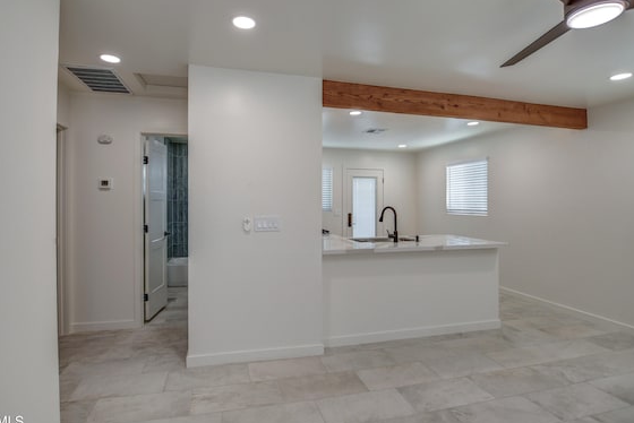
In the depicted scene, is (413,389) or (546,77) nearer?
(413,389)

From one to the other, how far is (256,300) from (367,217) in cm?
451

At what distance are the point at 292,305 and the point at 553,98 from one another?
11.6ft

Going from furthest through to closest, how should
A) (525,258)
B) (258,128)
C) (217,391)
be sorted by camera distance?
(525,258)
(258,128)
(217,391)

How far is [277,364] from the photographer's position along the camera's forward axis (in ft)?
9.09

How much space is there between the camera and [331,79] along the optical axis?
9.66 ft

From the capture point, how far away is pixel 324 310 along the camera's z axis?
10.3ft

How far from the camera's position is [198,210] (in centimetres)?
267

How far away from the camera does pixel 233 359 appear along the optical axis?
2.77m

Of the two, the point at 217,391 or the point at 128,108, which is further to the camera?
the point at 128,108

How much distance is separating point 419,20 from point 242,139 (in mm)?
1595

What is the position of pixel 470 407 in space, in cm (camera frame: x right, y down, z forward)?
(103, 133, 225)

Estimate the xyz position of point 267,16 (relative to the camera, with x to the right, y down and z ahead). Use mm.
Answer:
(-308, -1208, 1919)

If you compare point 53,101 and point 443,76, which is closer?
point 53,101

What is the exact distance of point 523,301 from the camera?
4.70 meters

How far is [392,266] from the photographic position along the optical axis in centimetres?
337

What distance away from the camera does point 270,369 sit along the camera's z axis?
2.69 meters

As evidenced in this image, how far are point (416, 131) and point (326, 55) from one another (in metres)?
2.99

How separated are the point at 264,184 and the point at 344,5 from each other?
1517mm

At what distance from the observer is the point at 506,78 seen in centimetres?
296

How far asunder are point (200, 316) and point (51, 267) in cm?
140

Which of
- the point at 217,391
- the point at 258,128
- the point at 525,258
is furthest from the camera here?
the point at 525,258

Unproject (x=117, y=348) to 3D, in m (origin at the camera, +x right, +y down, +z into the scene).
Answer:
(-1.91, 1.31, 3.01)
